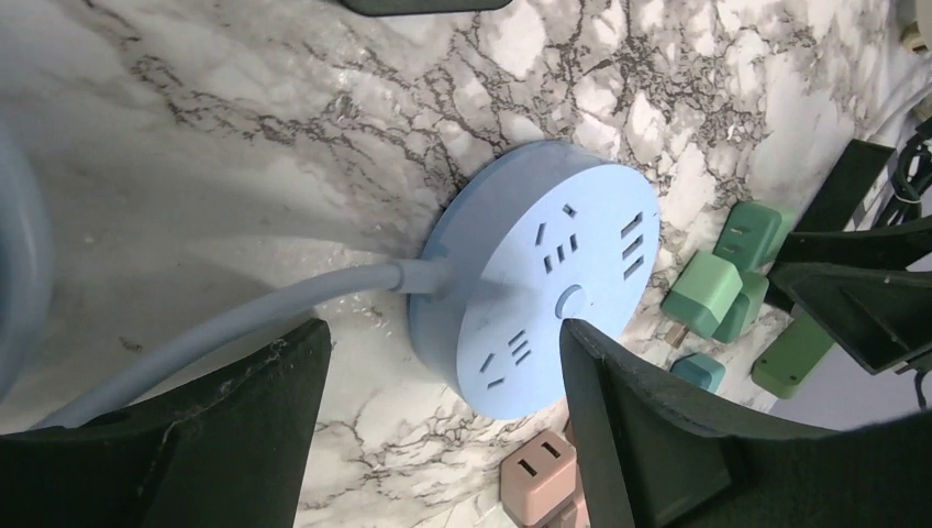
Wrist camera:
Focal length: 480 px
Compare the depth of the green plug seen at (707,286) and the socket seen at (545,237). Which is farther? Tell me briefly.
The green plug is further away.
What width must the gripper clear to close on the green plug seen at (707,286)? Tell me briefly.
About 1.5 inches across.
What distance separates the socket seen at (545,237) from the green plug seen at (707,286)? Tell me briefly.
Best guess: 7.2 inches.
